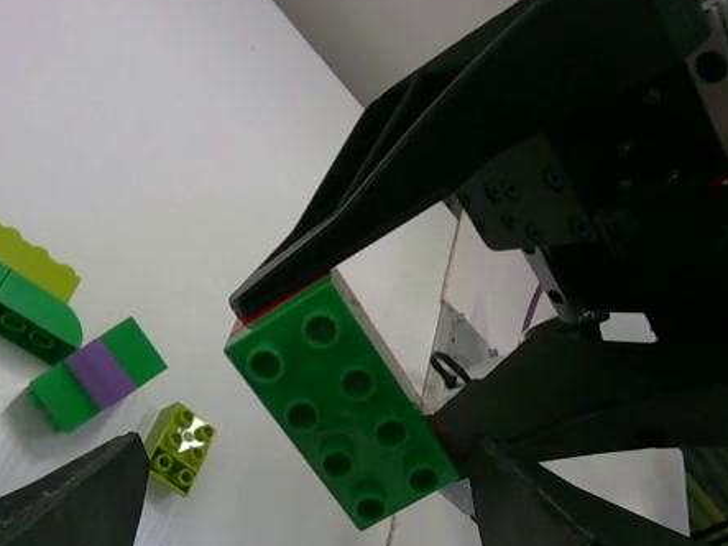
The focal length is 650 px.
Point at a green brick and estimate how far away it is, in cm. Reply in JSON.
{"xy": [306, 357], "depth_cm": 15.8}
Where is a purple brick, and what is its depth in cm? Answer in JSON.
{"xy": [105, 382], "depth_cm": 31.8}
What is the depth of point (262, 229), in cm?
50.5
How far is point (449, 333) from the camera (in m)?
0.647
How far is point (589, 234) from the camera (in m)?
0.169
